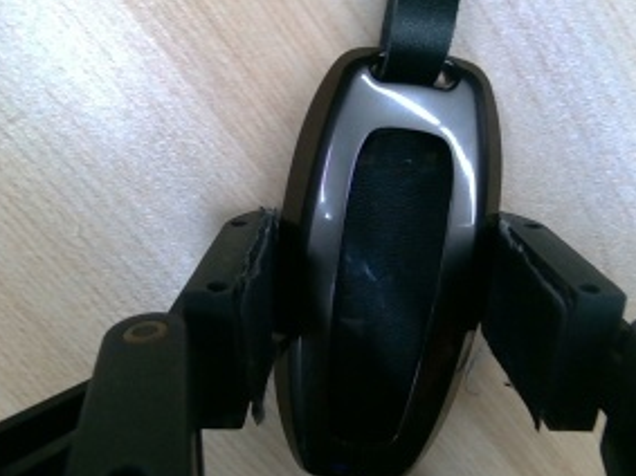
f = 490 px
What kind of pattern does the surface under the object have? Light wood grain
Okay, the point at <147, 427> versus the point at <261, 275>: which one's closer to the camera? The point at <147, 427>
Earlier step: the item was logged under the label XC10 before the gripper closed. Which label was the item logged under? The item was logged under the label XC10.
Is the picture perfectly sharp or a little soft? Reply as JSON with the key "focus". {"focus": "a little soft"}
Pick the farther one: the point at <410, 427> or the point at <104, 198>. The point at <104, 198>
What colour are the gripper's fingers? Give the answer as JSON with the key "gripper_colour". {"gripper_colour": "black"}
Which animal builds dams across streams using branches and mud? The beaver
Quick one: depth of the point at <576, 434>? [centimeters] 11.9 cm
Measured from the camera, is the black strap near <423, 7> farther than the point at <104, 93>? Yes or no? No
